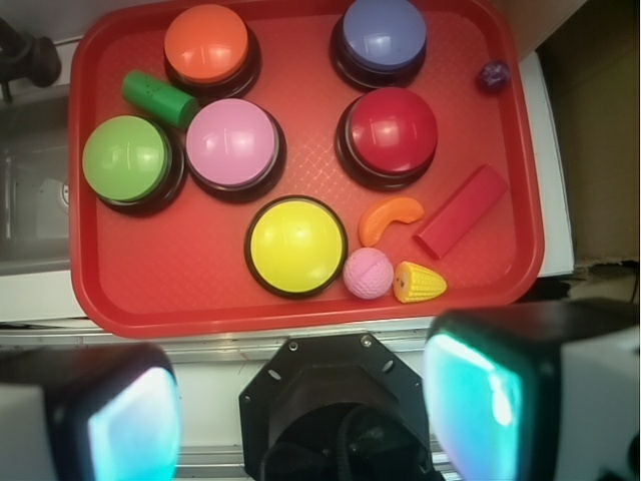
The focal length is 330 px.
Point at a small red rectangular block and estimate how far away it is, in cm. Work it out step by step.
Position in the image: (462, 209)
Edges: (449, 199), (474, 224)
Span in pixels = sqrt((474 - 449)**2 + (224 - 199)**2) = 35 px
True span ~ 3.1 cm
Depth = focal length * true span / span in pixels = 330 * 3.1 / 35 = 29.2 cm
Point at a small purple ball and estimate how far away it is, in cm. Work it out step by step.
Position in the image: (491, 74)
Edges: (484, 91), (502, 61)
Span in pixels = sqrt((502 - 484)**2 + (91 - 61)**2) = 35 px
True span ~ 2.9 cm
Depth = focal length * true span / span in pixels = 330 * 2.9 / 35 = 27.3 cm
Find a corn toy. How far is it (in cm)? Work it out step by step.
Position in the image: (418, 283)
Edges: (420, 266), (420, 302)
Span in pixels = 302 - 266 = 36 px
True span ~ 3.0 cm
Depth = focal length * true span / span in pixels = 330 * 3.0 / 36 = 27.5 cm
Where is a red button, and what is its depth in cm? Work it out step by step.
Position in the image: (389, 132)
Edges: (345, 123), (437, 140)
Span in pixels = sqrt((437 - 345)**2 + (140 - 123)**2) = 94 px
True span ~ 7.6 cm
Depth = focal length * true span / span in pixels = 330 * 7.6 / 94 = 26.7 cm
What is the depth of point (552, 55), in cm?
30.8
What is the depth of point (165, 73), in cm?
30.0
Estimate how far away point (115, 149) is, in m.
0.26
